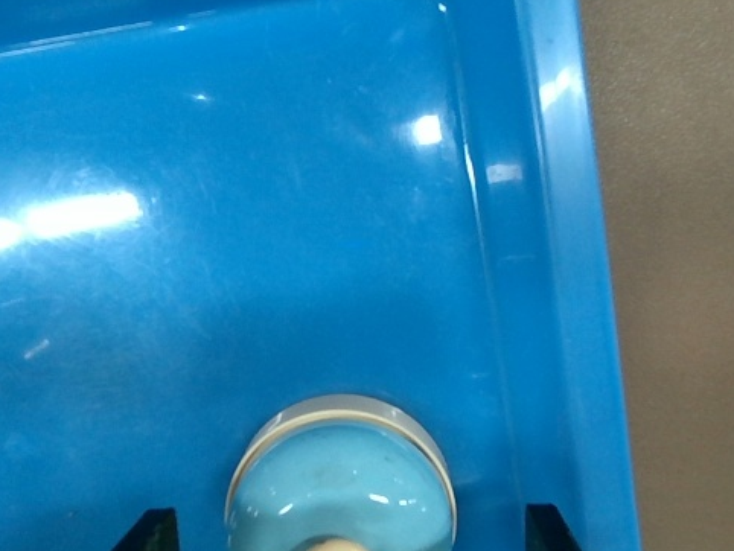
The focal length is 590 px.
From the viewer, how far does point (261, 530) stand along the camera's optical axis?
5.58 inches

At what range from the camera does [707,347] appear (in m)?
0.168

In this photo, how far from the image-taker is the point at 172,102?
0.535ft

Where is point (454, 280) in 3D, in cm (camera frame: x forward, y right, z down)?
(16.4, 2.4, 0.2)

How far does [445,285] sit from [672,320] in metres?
0.068

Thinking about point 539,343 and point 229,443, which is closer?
point 539,343

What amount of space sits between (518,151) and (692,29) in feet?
0.224

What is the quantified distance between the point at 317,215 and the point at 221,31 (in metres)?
0.055

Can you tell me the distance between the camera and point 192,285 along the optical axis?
0.168 metres

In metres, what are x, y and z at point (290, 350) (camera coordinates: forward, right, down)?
(0.169, -0.022, 0.022)

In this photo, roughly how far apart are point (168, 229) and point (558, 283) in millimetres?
105

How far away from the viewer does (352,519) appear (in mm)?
138

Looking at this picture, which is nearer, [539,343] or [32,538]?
[539,343]

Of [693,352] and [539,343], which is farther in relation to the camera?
[693,352]

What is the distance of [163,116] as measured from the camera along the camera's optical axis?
0.163 m

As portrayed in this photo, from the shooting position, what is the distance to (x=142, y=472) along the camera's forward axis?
0.569 feet

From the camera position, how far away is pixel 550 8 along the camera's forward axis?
0.429 ft

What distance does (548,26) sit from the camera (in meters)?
0.131

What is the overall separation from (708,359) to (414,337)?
8.7 centimetres

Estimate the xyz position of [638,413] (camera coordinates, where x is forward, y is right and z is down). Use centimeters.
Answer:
(17.0, 8.1, 4.1)
